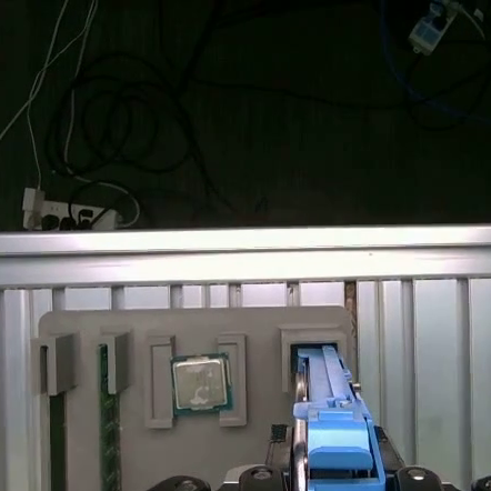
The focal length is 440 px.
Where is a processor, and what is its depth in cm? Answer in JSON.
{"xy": [200, 384], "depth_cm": 28.0}
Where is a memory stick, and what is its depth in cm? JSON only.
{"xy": [109, 422], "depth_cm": 27.2}
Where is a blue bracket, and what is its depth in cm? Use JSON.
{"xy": [339, 456], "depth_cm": 12.4}
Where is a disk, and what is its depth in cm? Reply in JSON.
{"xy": [324, 378], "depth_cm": 19.7}
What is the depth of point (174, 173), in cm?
111.2
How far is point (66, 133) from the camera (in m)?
1.107
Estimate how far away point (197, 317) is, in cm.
29.2
